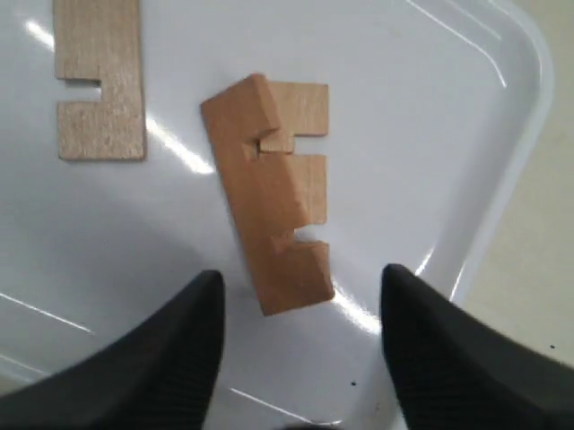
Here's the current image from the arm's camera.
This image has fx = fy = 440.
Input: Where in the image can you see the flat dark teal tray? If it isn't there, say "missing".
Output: missing
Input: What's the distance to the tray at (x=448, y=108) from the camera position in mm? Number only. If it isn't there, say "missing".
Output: 185
